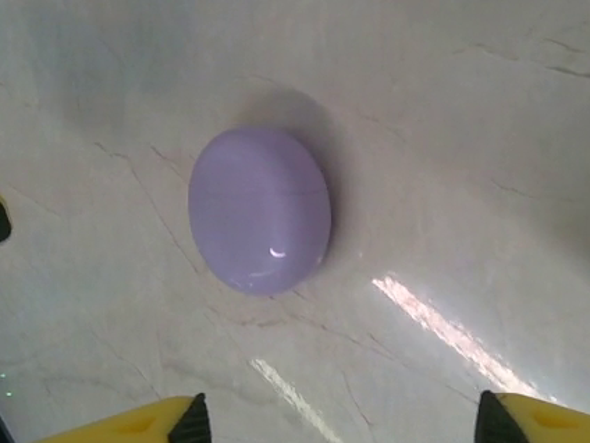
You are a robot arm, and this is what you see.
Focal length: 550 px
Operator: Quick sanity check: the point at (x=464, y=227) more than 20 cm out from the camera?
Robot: No.
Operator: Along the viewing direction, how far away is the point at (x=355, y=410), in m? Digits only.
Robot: 0.160
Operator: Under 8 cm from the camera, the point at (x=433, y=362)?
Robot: No.
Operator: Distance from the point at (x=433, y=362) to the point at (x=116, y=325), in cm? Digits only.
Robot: 16.2
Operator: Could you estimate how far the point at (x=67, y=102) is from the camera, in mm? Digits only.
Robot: 256
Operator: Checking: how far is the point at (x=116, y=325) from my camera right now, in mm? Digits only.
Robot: 252
